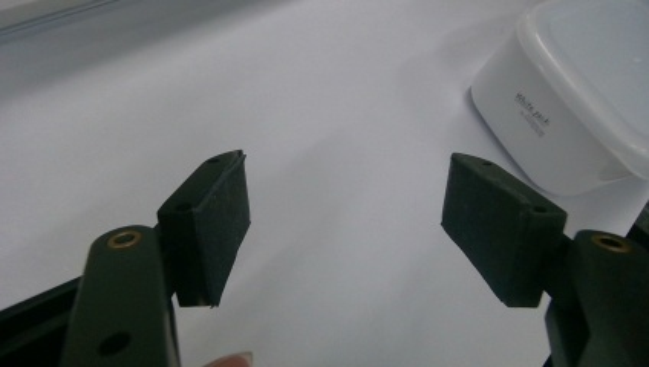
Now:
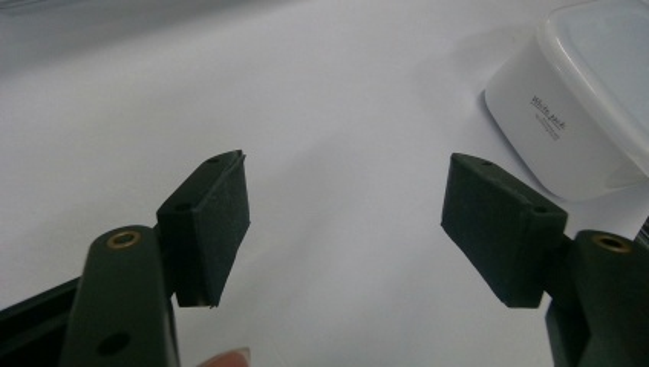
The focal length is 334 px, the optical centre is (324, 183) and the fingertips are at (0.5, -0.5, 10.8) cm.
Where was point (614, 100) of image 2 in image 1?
[595, 95]
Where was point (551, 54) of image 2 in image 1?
[532, 51]
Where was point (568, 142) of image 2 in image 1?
[553, 138]
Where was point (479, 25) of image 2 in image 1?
[462, 22]
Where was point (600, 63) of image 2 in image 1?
[582, 58]
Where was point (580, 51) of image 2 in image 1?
[561, 46]
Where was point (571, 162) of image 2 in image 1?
[558, 158]
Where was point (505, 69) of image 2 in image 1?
[489, 67]
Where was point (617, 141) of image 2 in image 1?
[600, 137]
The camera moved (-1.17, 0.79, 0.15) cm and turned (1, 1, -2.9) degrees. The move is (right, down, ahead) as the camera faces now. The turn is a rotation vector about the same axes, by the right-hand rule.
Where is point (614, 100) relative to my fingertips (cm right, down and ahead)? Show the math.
Match in image 1: (595, 95)
Lens distortion: small
Without the rotation = (595, 95) rotated by (-1, -1, 2.9) degrees = (588, 116)
Disparity in x = 588 − 614 = -26 px
Pixels from centre = 588 − 324 = 264 px
Depth = (focal length × move right − pixels from centre × move ahead) ÷ disparity = (334 × (-1.17) − 264 × 0.15) ÷ (-26) = (-390.78 − 39.6) ÷ (-26) = -430.38 ÷ (-26) = 16.6 cm
Right of the camera ≈ 14.6 cm
Down from the camera ≈ -4.2 cm
From the fingertips = (right, down, depth) − fingertips = (14.6, -4.2, 16.6) − (0.5, -0.5, 10.8) = (14.1, -3.7, 5.8) cm
Is that point where the fingertips would close? no
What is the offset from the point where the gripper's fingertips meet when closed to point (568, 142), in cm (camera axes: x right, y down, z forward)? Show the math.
Match in image 1: (553, 138)
Lens distortion: small
Without the rotation = (553, 138) rotated by (-1, -1, 2.9) degrees = (546, 156)
Disparity in x = 546 − 568 = -22 px
Pixels from centre = 546 − 324 = 222 px
Depth = (focal length × move right − pixels from centre × move ahead) ÷ disparity = (334 × (-1.17) − 222 × 0.15) ÷ (-22) = (-390.78 − 33.3) ÷ (-22) = -424.08 ÷ (-22) = 19.3 cm
Right of the camera ≈ 14.3 cm
Down from the camera ≈ -2.4 cm
From the fingertips = (right, down, depth) − fingertips = (14.3, -2.4, 19.3) − (0.5, -0.5, 10.8) = (13.8, -1.9, 8.5) cm
Is that point where the fingertips would close? no
